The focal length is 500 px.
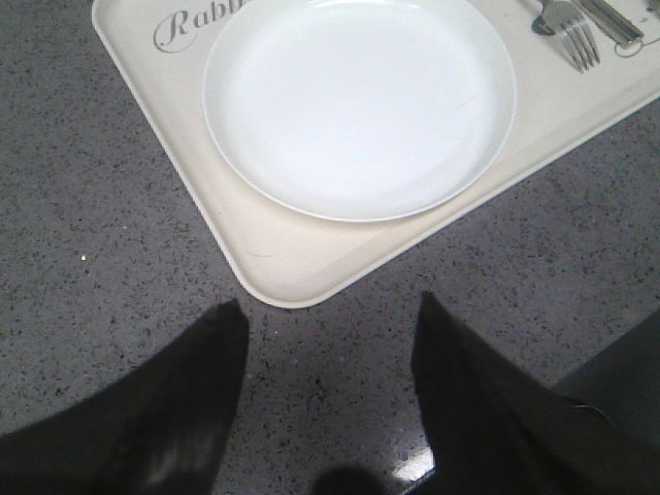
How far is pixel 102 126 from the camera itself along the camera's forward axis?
0.317 m

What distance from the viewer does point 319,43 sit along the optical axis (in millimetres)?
337

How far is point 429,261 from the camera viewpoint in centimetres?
27.7

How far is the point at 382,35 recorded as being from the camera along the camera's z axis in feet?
1.111

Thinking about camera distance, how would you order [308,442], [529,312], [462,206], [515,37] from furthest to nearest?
[515,37] > [462,206] > [529,312] > [308,442]

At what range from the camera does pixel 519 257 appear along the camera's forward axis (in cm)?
27.7

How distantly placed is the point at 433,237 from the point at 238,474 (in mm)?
155

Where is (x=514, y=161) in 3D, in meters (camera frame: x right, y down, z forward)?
(0.108, -0.037, 0.299)

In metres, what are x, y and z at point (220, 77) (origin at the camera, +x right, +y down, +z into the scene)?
(-0.068, -0.091, 0.313)

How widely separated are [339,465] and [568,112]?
0.241 metres

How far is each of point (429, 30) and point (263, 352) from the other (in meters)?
0.233

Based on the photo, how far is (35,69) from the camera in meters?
0.336

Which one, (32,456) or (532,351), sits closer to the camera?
(32,456)

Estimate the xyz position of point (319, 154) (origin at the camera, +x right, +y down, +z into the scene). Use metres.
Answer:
(-0.007, -0.042, 0.303)

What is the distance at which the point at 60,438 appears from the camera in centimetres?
6.7

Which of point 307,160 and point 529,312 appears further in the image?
point 307,160

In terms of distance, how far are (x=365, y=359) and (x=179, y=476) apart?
17.9 centimetres

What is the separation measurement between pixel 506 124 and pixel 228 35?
0.178m

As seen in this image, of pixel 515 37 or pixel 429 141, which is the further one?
pixel 515 37

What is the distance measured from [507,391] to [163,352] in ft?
0.198

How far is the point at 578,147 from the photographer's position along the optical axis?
30.3cm

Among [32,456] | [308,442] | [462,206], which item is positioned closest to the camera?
[32,456]

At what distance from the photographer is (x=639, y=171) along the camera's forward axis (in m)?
0.296
